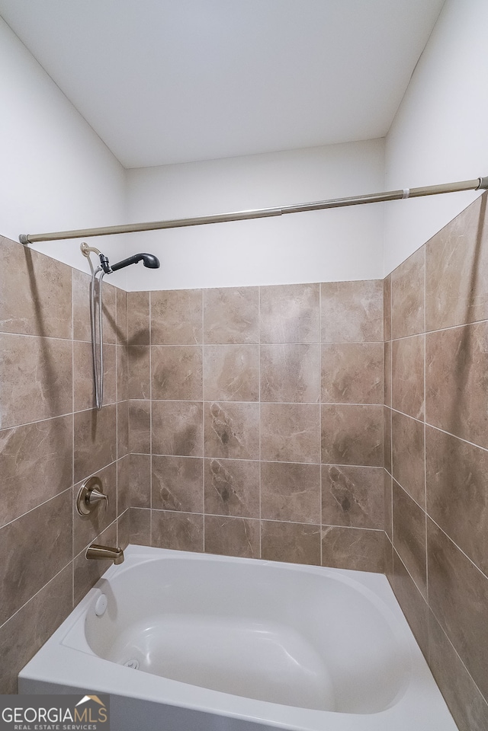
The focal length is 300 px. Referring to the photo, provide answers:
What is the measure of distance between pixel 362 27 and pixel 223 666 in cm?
250

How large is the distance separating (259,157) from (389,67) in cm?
63

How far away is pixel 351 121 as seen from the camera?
1.36 m

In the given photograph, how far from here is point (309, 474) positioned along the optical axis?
1499 mm

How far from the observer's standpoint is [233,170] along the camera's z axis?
1.57 metres

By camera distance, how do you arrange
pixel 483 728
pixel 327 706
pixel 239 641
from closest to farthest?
1. pixel 483 728
2. pixel 327 706
3. pixel 239 641

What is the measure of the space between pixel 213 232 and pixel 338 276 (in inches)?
27.1

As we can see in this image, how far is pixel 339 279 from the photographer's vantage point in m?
1.48

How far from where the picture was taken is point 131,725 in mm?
895

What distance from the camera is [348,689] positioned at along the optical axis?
45.6 inches

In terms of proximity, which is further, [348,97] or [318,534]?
[318,534]

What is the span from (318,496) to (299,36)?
183cm

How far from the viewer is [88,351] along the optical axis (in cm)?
135

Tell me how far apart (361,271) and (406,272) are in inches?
11.7

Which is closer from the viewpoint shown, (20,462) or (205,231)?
(20,462)

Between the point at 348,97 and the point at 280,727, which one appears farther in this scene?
the point at 348,97

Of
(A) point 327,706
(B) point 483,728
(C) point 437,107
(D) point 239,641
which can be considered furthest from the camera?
(D) point 239,641

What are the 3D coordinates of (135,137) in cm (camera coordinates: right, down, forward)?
(-53, -111, 146)

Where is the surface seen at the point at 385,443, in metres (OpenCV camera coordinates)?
(0.67, 0.37, 1.43)

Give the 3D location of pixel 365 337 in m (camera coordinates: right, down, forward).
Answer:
(0.59, -0.13, 1.46)

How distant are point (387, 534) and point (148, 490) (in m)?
1.23

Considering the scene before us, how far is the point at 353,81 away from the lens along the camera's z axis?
46.3 inches

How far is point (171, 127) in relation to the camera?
55.0 inches
